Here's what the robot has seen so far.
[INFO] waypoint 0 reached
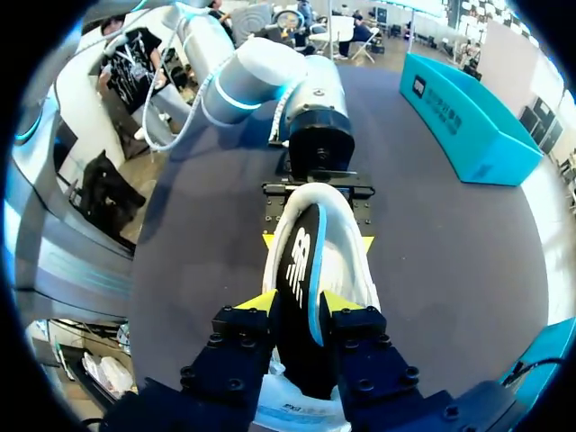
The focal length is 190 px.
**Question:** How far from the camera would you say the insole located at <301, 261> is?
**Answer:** Roughly 13.1 cm.

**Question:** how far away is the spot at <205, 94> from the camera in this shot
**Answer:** That's 24.4 cm.

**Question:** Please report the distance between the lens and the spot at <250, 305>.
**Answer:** About 9.2 cm.

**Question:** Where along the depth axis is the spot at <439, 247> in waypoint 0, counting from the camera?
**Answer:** The depth is 21.9 cm.

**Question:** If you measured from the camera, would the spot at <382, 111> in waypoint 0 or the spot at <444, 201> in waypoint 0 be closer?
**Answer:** Pretty sure it's the spot at <444, 201> in waypoint 0.

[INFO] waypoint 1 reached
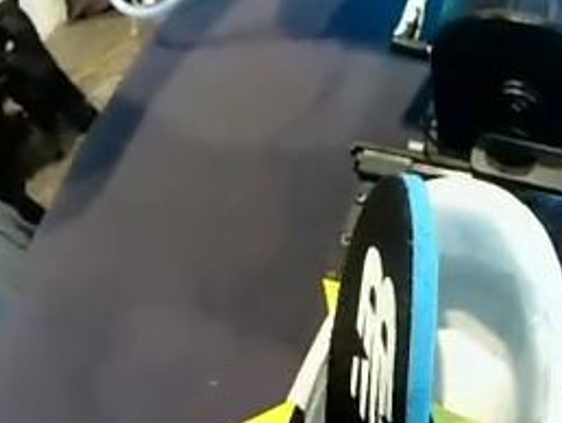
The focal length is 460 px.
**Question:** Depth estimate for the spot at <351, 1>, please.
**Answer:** Somewhere near 36.2 cm.

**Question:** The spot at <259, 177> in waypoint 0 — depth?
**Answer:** Maybe 30.0 cm.

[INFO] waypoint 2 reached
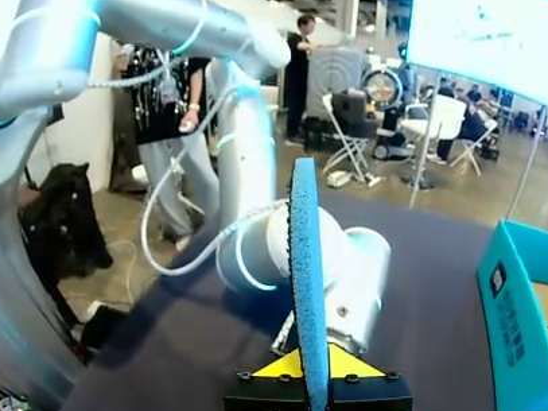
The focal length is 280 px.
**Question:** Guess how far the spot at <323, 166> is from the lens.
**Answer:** 295.7 cm from the camera.

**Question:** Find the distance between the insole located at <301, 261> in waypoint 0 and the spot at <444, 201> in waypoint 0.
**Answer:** They're about 27.5 cm apart.

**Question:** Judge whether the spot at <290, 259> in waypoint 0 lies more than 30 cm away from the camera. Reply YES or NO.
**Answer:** NO

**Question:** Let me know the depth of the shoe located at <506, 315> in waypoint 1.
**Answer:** 11.0 cm.

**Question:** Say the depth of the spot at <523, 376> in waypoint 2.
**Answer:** Close to 21.0 cm.

